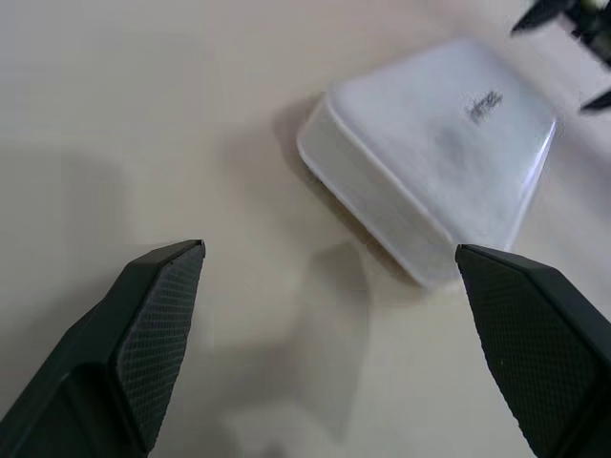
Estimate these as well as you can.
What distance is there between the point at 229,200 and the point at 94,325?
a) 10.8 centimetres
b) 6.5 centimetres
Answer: b
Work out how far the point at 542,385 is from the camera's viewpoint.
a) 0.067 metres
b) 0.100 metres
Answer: a
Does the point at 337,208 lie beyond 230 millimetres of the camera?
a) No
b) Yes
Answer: a
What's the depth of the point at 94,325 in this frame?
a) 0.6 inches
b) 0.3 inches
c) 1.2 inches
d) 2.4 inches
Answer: d
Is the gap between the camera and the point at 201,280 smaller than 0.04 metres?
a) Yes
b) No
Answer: b
